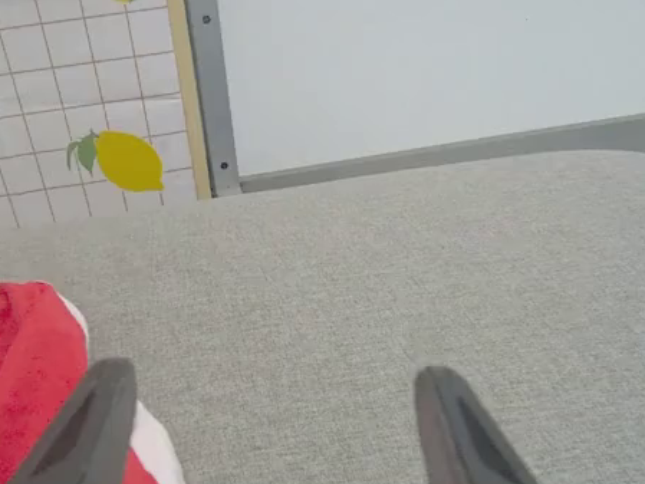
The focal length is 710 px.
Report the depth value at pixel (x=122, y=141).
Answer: About 0.901 m.
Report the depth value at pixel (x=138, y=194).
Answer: About 0.931 m.
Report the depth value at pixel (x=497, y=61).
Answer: About 1.156 m.
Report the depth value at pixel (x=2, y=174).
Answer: About 0.883 m.
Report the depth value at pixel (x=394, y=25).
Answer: About 1.094 m.
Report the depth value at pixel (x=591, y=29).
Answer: About 1.167 m.
